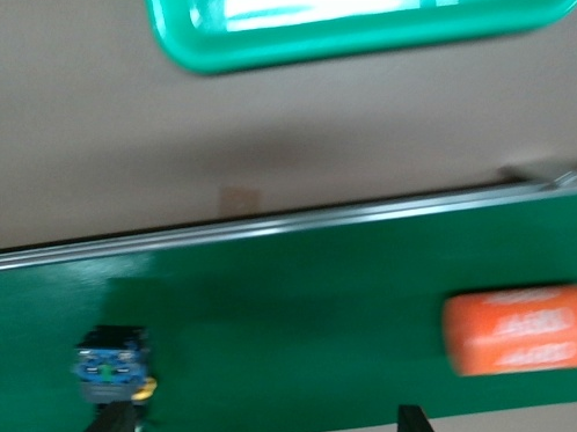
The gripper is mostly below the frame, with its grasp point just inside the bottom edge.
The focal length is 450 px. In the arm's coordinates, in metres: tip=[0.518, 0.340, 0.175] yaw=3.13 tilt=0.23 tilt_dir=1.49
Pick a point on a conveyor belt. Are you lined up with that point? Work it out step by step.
Conveyor belt: at (309, 321)
Going straight down, the gripper lands at: (282, 289)
Offset right in the image ~ 0.017 m
Offset up in the image ~ -0.023 m
Image right, in the arm's axes = (cos(yaw), sin(yaw)) = (cos(3.13), sin(3.13)) = (-1.000, 0.012)
Image up, in the arm's axes = (-sin(yaw), cos(yaw)) = (-0.012, -1.000)
Move = offset right * image right + offset up * image up = 0.017 * (-1.000, 0.012) + (-0.023) * (-0.012, -1.000) = (-0.017, 0.023) m
New position = tip + move = (0.518, 0.340) + (-0.017, 0.023) = (0.501, 0.363) m
Distance to move = sqrt((-0.017)**2 + 0.023**2) = 0.029 m
Lined up (within 0.02 m)? 0.029 >= 0.02, so no
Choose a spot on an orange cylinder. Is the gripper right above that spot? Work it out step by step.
Orange cylinder: at (538, 330)
Going straight down, the gripper lands at: (282, 289)
Offset right in the image ~ 0.145 m
Offset up in the image ~ -0.017 m
Image right, in the arm's axes = (cos(yaw), sin(yaw)) = (cos(3.13), sin(3.13)) = (-1.000, 0.012)
Image up, in the arm's axes = (-sin(yaw), cos(yaw)) = (-0.012, -1.000)
Move = offset right * image right + offset up * image up = 0.145 * (-1.000, 0.012) + (-0.017) * (-0.012, -1.000) = (-0.145, 0.019) m
New position = tip + move = (0.518, 0.340) + (-0.145, 0.019) = (0.373, 0.359) m
Distance to move = sqrt((-0.145)**2 + 0.019**2) = 0.146 m
Lined up (within 0.02 m)? 0.146 >= 0.02, so no
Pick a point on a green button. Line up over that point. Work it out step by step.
Green button: at (112, 366)
Going straight down, the gripper lands at: (282, 289)
Offset right in the image ~ -0.103 m
Offset up in the image ~ -0.043 m
Image right, in the arm's axes = (cos(yaw), sin(yaw)) = (cos(3.13), sin(3.13)) = (-1.000, 0.012)
Image up, in the arm's axes = (-sin(yaw), cos(yaw)) = (-0.012, -1.000)
Move = offset right * image right + offset up * image up = -0.103 * (-1.000, 0.012) + (-0.043) * (-0.012, -1.000) = (0.104, 0.042) m
New position = tip + move = (0.518, 0.340) + (0.104, 0.042) = (0.622, 0.382) m
Distance to move = sqrt(0.104**2 + 0.042**2) = 0.112 m
Lined up to begin with (within 0.02 m)? 0.112 >= 0.02, so no
